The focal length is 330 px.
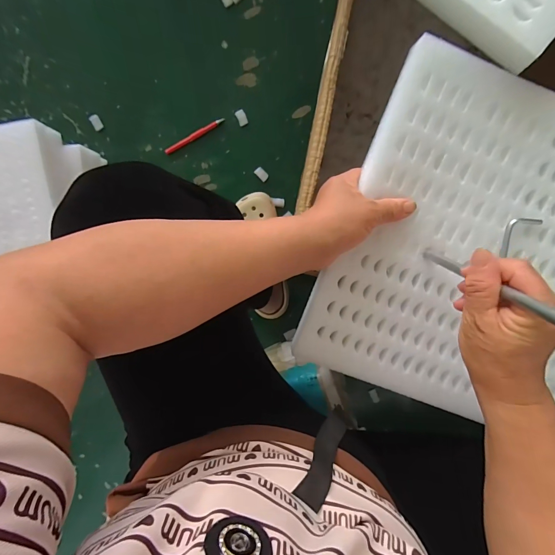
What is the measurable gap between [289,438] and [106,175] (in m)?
0.31

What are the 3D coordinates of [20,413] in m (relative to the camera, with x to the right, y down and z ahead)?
(-0.116, 0.062, 0.148)

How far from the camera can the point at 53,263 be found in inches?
7.32

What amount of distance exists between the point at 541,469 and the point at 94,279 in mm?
339

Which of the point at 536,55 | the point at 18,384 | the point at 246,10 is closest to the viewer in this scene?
the point at 18,384

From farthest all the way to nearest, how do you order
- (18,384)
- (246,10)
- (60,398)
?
(246,10) → (60,398) → (18,384)

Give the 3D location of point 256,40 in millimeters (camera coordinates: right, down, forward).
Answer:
(-41, -467, 645)

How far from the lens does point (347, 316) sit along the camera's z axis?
0.36m

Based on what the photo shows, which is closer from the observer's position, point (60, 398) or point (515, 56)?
point (60, 398)

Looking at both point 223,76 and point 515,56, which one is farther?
point 223,76

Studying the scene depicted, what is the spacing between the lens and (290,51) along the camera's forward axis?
2.093 ft

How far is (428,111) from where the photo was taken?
32.1 centimetres

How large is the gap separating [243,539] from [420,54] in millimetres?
406

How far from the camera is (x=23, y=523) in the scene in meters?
0.13

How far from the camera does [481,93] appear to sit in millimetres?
321

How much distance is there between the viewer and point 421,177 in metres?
0.33

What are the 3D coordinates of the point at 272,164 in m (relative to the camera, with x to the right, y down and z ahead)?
(-0.010, -0.234, 0.677)

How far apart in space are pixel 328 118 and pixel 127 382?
37.1 cm

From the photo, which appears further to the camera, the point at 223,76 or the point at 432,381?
the point at 223,76

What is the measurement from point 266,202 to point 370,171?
33.6 cm

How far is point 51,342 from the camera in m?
0.17

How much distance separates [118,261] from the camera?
7.99 inches

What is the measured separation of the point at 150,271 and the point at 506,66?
378 mm
